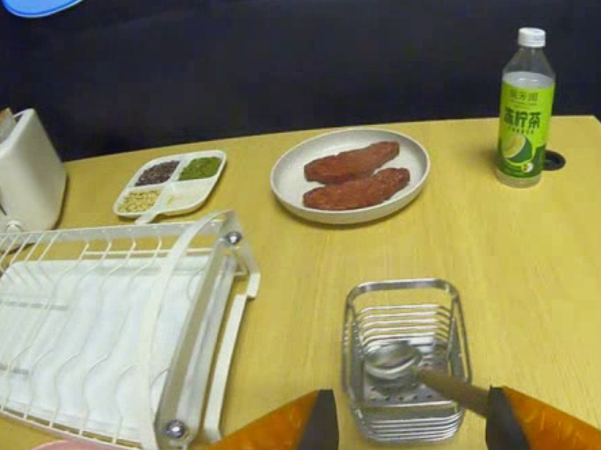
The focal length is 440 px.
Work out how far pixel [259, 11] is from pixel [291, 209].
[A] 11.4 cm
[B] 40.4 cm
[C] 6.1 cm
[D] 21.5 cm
B

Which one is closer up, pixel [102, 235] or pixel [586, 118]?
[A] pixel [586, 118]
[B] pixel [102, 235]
B

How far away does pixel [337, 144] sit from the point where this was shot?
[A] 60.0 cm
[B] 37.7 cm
A

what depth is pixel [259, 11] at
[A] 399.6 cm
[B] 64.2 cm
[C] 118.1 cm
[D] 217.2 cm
B

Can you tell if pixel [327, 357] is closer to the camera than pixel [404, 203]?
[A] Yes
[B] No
A

